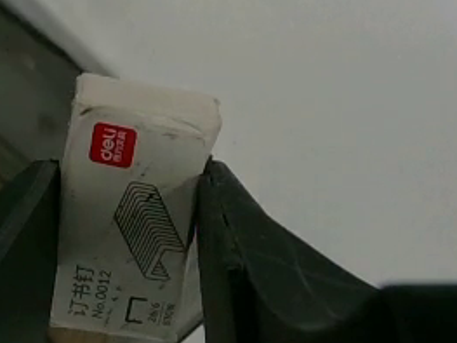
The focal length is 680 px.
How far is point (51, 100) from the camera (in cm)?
28.1
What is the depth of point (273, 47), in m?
0.274
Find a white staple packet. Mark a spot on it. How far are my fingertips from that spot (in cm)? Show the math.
Where the fingertips would meet: pixel (123, 176), depth ≈ 14.9 cm
White staple packet: pixel (138, 150), depth ≈ 13.6 cm
Ahead = object depth - fingertip depth = 13.6 - 14.9 = -1.3 cm
Right of the fingertips ≈ 0.4 cm
Down from the fingertips ≈ -0.7 cm
Distance = √(ahead² + right² + down²) = √((-1.3)² + 0.4² + (-0.7)²) = 1.5 cm
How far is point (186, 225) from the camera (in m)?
0.141
